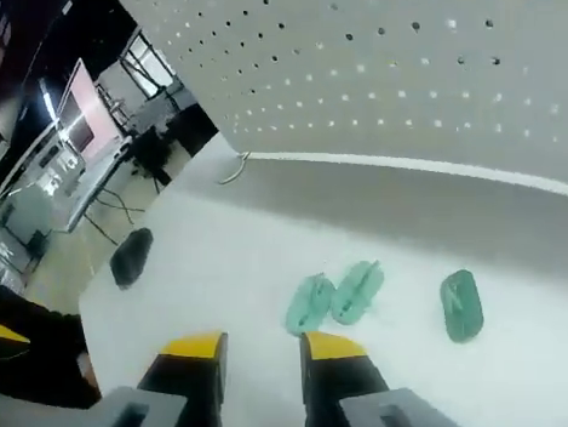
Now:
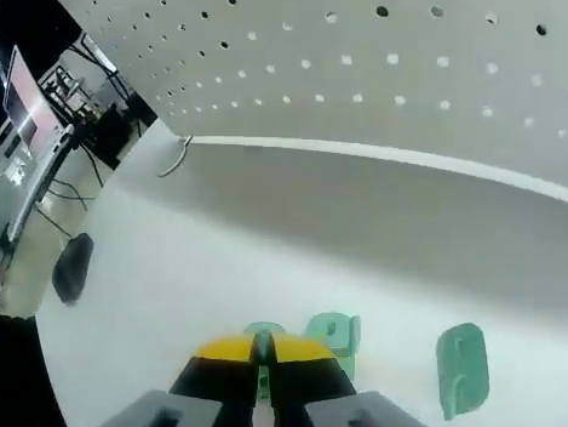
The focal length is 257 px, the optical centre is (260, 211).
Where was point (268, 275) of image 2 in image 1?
[315, 247]
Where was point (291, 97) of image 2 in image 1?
[335, 122]
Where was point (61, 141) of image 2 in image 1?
[121, 150]
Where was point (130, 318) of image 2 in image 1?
[192, 290]
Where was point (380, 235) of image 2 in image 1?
[397, 217]
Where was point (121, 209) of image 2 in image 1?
[182, 209]
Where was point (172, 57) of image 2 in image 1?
[243, 86]
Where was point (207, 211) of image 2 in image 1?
[266, 207]
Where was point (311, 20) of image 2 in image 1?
[348, 68]
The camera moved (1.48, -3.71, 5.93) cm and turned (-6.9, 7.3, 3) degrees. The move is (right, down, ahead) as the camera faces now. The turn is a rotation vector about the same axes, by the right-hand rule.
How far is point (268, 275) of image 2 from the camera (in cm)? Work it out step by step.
In image 1: (315, 247)
Lens distortion: small
Without the rotation = (315, 247) rotated by (6.9, -7.3, -3) degrees = (282, 213)
Shift in y = 213 - 275 = -62 px
Pixels from centre = 213 - 211 = 2 px
Depth = (focal length * move down - pixels from centre * move ahead) / shift = (257 * (-3.71) - 2 * 5.93) / (-62) = (-953.47 - 11.86) / (-62) = -965.33 / (-62) = 15.6 cm
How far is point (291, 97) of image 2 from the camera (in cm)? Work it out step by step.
In image 1: (335, 122)
Lens distortion: too large to triangulate
Depth ~ 16.2 cm
